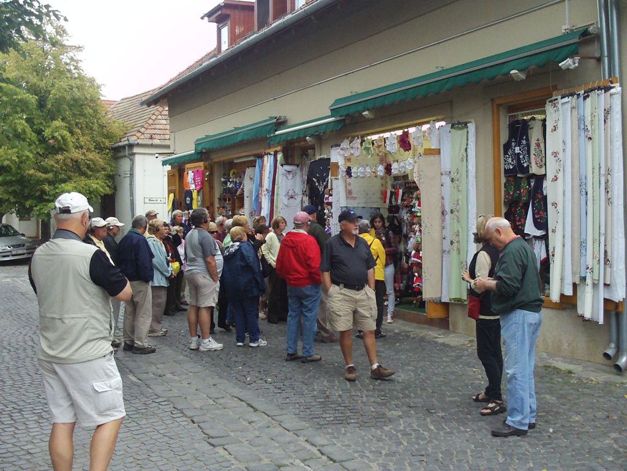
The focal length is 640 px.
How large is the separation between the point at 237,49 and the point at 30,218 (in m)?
17.4

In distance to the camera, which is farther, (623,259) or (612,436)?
(623,259)

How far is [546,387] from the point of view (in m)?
6.61

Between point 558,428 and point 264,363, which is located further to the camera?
point 264,363

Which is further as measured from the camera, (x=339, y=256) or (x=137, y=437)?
(x=339, y=256)

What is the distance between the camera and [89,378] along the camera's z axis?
12.5 ft

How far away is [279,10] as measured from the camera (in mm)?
14594

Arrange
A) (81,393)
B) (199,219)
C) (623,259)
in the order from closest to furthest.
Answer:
(81,393)
(623,259)
(199,219)

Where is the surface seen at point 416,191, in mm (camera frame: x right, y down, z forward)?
(1771, -762, 10930)

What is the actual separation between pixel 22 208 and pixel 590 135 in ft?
77.1

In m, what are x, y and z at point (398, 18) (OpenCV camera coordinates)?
(1.38, -3.53, 10.39)

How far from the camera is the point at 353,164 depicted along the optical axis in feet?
37.2

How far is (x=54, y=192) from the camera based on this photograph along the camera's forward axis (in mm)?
24531

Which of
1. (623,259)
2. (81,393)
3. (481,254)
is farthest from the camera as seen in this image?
(623,259)

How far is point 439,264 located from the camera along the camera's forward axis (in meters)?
9.52

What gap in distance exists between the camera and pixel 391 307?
10.4 metres

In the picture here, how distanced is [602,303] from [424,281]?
294 centimetres

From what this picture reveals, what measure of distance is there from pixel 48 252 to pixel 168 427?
7.82ft

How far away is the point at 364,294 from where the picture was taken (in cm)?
704

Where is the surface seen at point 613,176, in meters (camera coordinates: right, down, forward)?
(3.31, -0.65, 7.02)

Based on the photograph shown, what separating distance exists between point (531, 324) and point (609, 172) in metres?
2.79

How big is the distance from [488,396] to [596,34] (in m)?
4.32

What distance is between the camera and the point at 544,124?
815 cm
